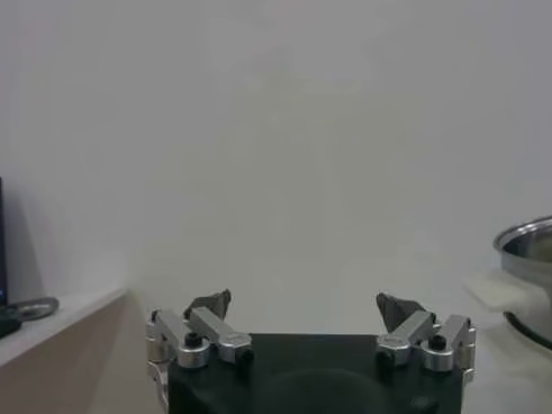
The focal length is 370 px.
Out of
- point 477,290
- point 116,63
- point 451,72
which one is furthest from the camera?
point 116,63

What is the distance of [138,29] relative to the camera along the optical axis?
704 mm

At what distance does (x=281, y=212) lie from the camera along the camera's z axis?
2.268 ft

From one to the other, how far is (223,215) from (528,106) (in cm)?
57.6

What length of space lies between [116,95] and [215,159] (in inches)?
9.04

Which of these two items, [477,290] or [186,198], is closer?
[477,290]

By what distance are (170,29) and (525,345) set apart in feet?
2.381

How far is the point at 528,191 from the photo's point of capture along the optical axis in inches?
24.59

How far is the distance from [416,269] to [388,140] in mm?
240

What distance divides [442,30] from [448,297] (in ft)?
1.549

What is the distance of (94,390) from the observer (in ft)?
2.544

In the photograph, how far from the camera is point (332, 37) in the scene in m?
0.658

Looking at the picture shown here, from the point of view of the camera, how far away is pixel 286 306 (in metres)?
0.702

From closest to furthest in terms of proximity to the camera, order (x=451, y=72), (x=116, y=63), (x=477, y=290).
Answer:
(x=477, y=290), (x=451, y=72), (x=116, y=63)

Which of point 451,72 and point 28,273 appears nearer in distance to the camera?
point 451,72

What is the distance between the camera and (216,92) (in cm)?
69.3

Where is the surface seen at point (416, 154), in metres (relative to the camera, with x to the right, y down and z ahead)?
(0.251, -0.093, 0.649)

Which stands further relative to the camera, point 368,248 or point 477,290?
point 368,248

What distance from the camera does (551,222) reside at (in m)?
0.427

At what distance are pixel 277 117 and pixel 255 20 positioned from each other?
0.179m

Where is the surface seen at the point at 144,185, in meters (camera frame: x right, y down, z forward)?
(-0.254, -0.042, 0.725)

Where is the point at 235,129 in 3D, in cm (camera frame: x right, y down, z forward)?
(-7.5, -14.3, 69.3)

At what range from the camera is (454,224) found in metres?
0.649
